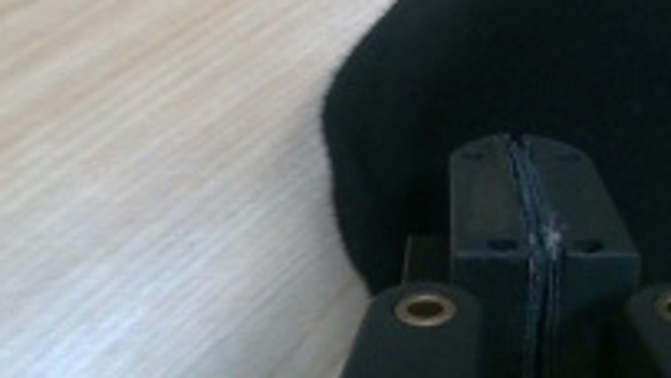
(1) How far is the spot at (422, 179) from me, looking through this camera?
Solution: The spot at (422, 179) sits about 4.9 inches away.
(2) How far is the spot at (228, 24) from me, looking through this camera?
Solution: The spot at (228, 24) sits about 6.3 inches away.
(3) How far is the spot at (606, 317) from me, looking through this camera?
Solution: The spot at (606, 317) sits about 3.0 inches away.
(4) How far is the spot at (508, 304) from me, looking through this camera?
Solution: The spot at (508, 304) sits about 3.1 inches away.
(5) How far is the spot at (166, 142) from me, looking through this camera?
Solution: The spot at (166, 142) sits about 5.9 inches away.
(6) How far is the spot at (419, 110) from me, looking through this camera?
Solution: The spot at (419, 110) sits about 5.2 inches away.
